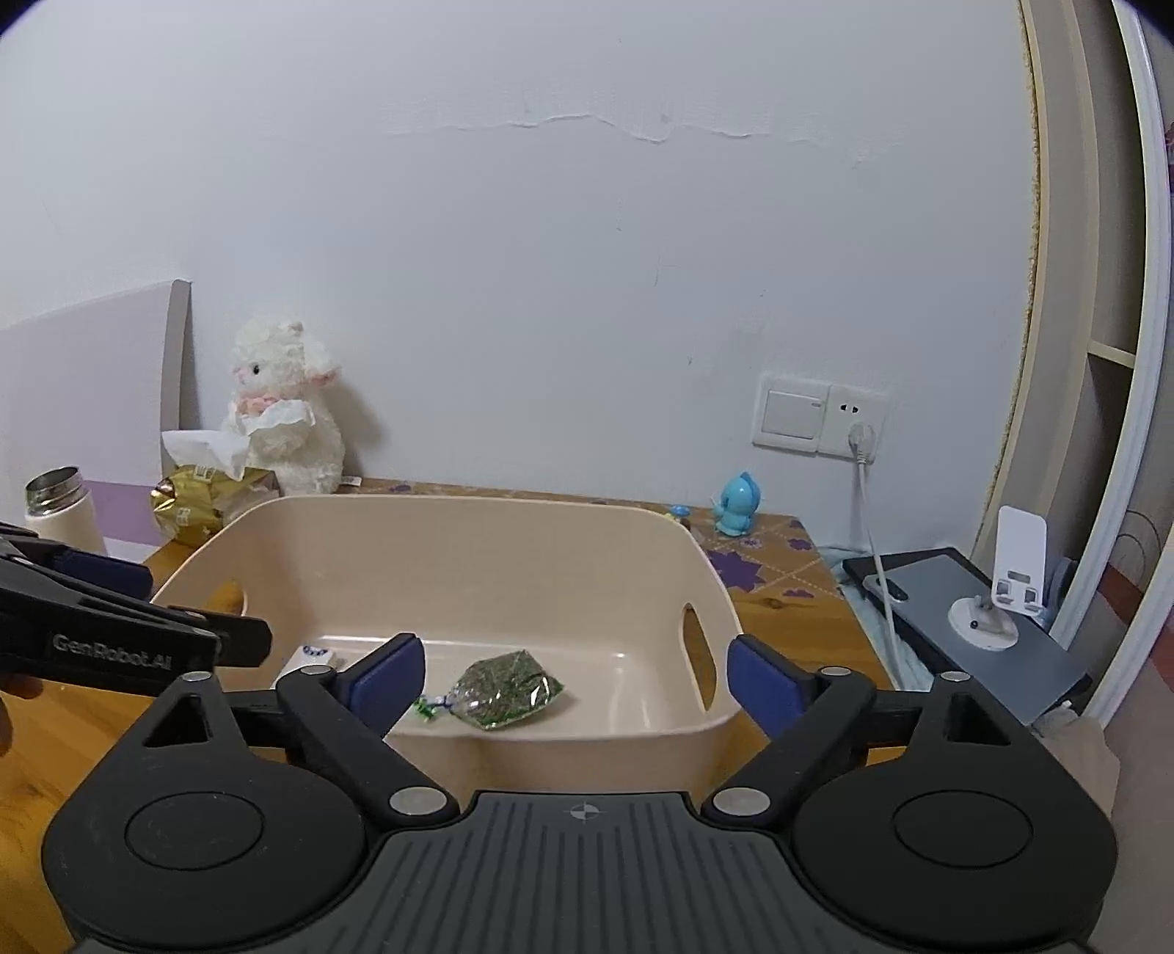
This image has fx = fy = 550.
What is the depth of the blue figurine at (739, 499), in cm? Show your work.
Actual span ≈ 7.5 cm
Edges: (726, 535), (749, 472)
Span in the image = √((749 - 726)² + (535 - 472)²) = 67 px
Distance = focal length × actual span / span in the image = 550 × 7.5 / 67 = 61.6 cm
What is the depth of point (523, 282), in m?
0.58
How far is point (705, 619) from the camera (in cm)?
29.0
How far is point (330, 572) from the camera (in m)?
0.37
